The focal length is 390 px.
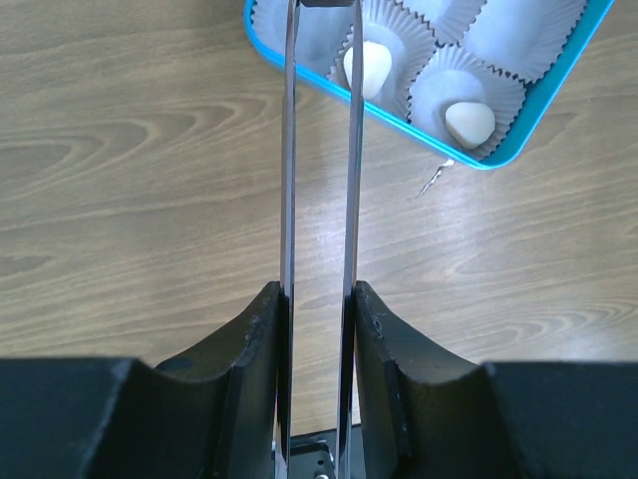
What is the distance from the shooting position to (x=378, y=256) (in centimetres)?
32.2

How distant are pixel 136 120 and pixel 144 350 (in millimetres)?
192

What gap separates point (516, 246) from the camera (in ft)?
1.07

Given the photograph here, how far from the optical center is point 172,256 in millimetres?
311

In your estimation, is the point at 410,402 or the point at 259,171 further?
the point at 259,171

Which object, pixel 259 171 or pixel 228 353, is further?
pixel 259 171

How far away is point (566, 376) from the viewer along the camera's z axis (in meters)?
0.03

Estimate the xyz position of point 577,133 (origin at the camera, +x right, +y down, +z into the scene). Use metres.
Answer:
(0.199, -0.085, 0.300)

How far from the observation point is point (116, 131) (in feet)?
0.91

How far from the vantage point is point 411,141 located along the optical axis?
0.29m

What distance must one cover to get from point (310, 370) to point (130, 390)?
0.33 meters

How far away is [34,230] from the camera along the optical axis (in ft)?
0.97

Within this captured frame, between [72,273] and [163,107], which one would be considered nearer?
[163,107]

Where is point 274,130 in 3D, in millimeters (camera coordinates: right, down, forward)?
(-35, -82, 285)

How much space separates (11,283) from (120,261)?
0.294 ft

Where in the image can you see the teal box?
[419,129]

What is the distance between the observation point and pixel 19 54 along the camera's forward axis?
0.26 meters

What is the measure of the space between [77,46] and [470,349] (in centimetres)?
39.1
